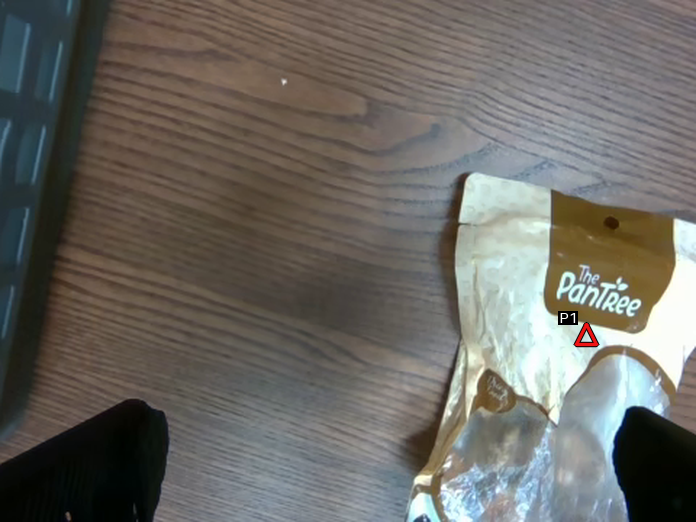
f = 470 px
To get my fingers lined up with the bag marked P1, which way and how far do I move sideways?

99 millimetres right

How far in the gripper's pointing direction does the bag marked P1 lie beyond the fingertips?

121 millimetres

